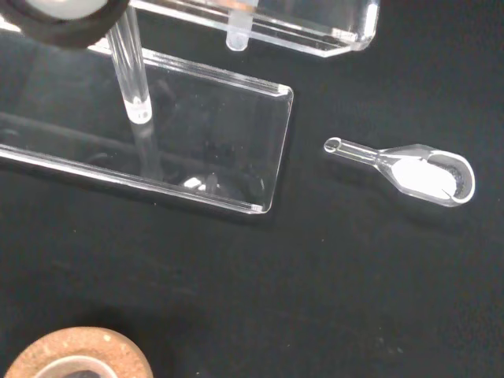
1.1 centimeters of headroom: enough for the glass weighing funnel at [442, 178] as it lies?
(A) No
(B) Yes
A
